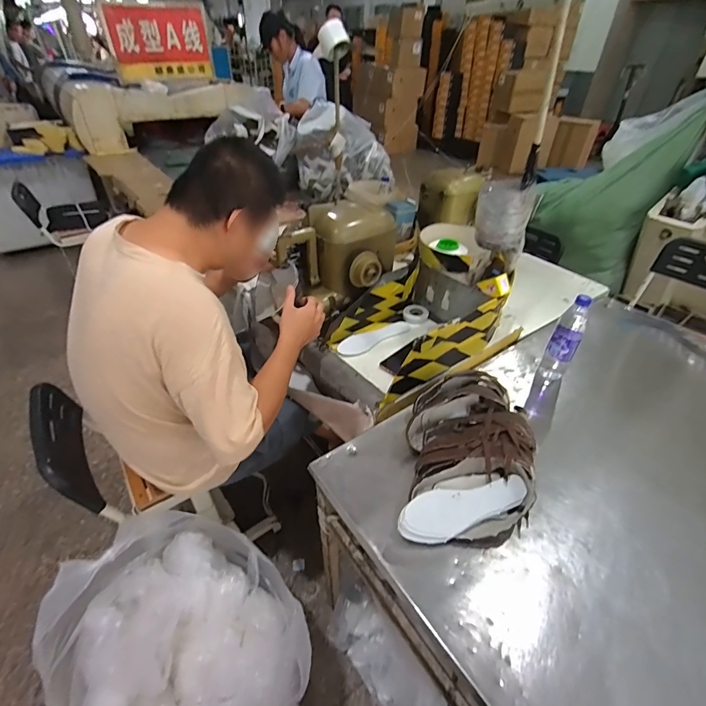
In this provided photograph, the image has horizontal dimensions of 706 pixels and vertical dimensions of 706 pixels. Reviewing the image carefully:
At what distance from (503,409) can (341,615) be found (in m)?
0.899

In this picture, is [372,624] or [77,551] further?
[77,551]

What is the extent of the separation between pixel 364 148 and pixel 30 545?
2.352 m

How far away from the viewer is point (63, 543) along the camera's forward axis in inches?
56.76

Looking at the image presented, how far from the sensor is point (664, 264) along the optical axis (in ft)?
5.562

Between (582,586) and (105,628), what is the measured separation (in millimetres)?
922

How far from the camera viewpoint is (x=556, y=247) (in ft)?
6.733

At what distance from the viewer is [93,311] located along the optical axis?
0.710 meters

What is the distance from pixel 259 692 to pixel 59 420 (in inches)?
31.67

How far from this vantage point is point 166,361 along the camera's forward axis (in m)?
0.674

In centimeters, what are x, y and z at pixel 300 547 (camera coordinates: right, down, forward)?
(-20.1, 74.7, 147.5)

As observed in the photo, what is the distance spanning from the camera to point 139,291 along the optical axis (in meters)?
0.667

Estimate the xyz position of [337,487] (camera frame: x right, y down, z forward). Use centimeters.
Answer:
(-2.9, 25.7, 73.3)

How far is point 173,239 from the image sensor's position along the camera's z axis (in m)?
0.759

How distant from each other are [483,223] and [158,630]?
1.221 m

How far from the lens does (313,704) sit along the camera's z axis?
1.164 meters

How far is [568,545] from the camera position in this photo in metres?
0.694

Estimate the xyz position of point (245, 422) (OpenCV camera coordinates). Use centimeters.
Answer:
(-20.1, 12.9, 72.0)

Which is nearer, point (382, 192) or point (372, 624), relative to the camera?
point (372, 624)

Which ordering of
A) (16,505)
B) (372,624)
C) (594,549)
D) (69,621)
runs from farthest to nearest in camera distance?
(16,505)
(372,624)
(69,621)
(594,549)

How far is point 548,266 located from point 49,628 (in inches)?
74.55

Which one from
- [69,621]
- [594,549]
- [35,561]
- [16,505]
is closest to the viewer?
[594,549]

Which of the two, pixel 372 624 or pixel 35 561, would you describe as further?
pixel 35 561
